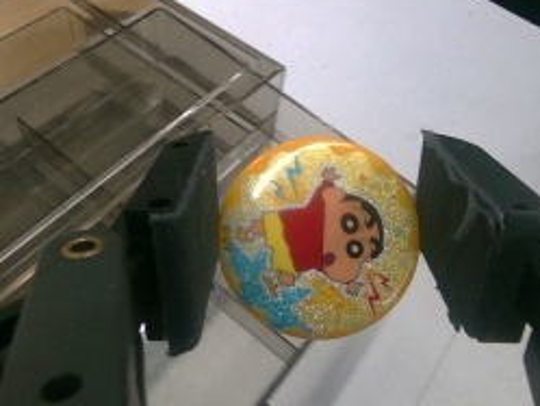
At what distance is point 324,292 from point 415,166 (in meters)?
0.235

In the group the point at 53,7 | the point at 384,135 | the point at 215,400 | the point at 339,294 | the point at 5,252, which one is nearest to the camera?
the point at 339,294

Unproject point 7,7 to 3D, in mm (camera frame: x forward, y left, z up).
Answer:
(224, 122, 91)

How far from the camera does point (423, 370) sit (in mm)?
231

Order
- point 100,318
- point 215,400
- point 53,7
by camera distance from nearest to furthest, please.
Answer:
1. point 100,318
2. point 215,400
3. point 53,7

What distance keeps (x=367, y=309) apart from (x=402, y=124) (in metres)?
0.256

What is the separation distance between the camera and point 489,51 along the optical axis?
381 mm

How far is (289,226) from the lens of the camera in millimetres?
90

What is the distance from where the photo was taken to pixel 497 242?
0.072 meters

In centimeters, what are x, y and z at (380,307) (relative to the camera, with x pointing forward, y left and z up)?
(8.9, -2.1, -2.0)

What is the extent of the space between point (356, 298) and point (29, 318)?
0.055 metres

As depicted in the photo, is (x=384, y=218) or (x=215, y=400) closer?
(x=384, y=218)

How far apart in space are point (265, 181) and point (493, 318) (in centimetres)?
4.8

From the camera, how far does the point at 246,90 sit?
17.6cm

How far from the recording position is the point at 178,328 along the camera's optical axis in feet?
0.262

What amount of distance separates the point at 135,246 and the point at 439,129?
0.950 ft

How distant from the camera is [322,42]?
0.360 metres

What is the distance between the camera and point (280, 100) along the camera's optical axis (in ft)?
0.619

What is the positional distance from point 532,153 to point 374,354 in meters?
0.195

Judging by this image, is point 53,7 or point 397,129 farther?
point 397,129

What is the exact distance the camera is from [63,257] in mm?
71

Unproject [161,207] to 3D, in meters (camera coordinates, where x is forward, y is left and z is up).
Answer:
(0.079, 0.018, -0.001)

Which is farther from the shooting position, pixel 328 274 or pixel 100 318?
pixel 328 274
